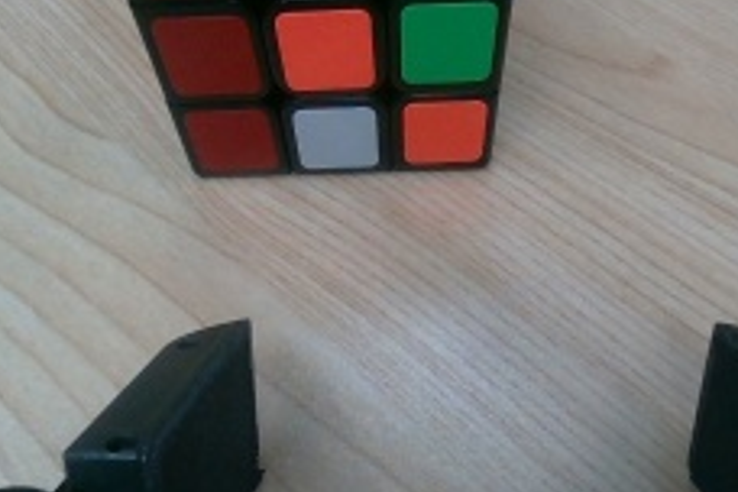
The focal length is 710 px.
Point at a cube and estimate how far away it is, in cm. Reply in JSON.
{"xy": [328, 59], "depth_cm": 10.9}
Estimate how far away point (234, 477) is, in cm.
8.4
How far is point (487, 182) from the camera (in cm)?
13.2
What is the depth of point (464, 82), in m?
0.114
